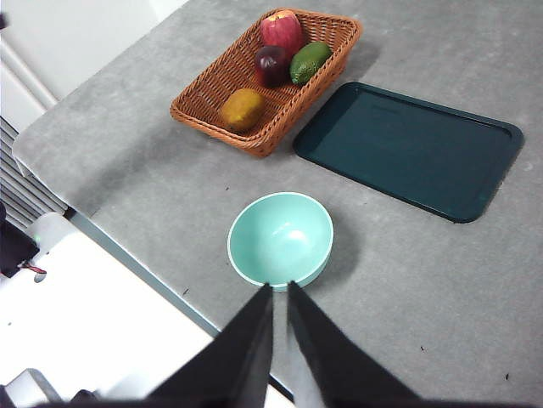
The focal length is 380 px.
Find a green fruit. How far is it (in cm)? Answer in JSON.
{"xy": [309, 61], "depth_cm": 57.7}
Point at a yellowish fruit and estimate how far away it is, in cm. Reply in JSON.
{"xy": [241, 109], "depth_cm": 55.7}
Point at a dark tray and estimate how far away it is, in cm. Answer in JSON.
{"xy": [407, 149], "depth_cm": 51.0}
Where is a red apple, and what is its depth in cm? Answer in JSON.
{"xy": [282, 30], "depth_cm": 61.6}
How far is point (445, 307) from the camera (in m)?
0.391
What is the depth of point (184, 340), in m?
0.437
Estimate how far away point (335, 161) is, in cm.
52.7
